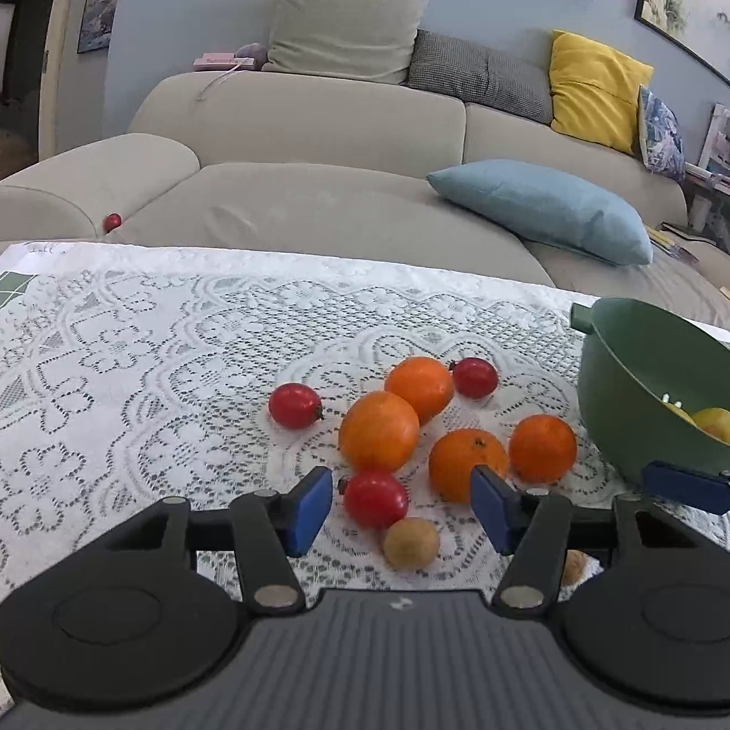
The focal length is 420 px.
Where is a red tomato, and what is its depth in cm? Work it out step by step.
Position in the image: (293, 404)
Opposite edges: (270, 413), (319, 397)
Size in the image = sqrt((319 - 270)**2 + (413 - 397)**2) = 52 px
Real size ~ 3.1 cm
Depth = focal length * real size / size in the image = 420 * 3.1 / 52 = 25.0 cm
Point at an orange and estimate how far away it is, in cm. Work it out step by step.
Position in the image: (461, 450)
Opposite edges: (431, 486), (497, 440)
Size in the image = sqrt((497 - 431)**2 + (486 - 440)**2) = 80 px
Real size ~ 4.4 cm
Depth = focal length * real size / size in the image = 420 * 4.4 / 80 = 23.1 cm
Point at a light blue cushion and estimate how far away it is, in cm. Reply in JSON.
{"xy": [549, 206], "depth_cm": 69.4}
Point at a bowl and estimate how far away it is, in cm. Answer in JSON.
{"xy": [643, 353], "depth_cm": 35.4}
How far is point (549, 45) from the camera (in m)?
1.07
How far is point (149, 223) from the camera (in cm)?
51.9
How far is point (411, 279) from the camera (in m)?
0.47
